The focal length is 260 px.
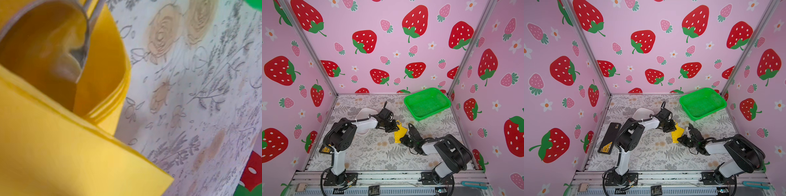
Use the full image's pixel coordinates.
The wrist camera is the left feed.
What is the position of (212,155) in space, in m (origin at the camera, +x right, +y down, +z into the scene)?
(0.090, 0.064, 0.328)

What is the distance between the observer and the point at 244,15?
23.9 cm

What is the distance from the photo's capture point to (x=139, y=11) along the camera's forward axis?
12.3cm

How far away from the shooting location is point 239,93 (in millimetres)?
317

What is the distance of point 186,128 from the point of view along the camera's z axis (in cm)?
22.4

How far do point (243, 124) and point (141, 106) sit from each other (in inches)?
11.13

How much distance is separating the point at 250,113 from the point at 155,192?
0.300 m

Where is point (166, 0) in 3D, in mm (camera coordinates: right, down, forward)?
(16, -46, 138)

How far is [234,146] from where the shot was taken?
0.406m

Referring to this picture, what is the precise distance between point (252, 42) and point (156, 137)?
0.159 meters

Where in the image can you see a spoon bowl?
[50, 48]

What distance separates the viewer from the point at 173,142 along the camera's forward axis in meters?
0.214

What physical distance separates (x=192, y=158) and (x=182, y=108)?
83 millimetres

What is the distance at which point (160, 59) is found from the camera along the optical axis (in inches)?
6.02

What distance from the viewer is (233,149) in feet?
1.332

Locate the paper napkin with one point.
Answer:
(34, 159)
